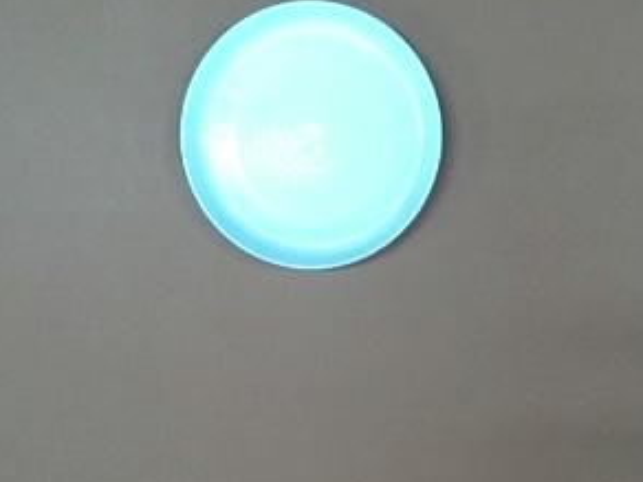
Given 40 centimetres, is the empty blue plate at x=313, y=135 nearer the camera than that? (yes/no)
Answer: no
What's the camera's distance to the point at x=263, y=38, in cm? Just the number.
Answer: 62.5
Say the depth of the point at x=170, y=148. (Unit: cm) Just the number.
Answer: 64.5
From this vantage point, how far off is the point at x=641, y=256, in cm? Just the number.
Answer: 60.3
